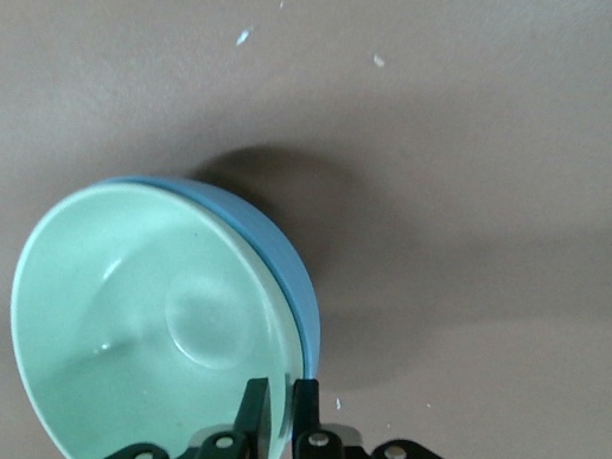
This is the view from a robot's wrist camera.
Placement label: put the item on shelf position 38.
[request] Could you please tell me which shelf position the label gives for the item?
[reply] Shelf position 38
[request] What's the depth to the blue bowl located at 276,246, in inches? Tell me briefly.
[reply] 6.8 inches.
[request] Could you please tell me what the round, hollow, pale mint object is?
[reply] It is a bowl.
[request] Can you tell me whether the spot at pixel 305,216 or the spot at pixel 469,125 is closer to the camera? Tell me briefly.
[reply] The spot at pixel 469,125.
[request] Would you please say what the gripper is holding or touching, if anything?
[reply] The gripper's fingers are at the rim of the stacked green and blue bowls.
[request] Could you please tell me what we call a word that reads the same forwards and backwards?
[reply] A word that reads the same in both directions is called a palindrome.
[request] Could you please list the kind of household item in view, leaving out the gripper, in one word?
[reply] Bowls
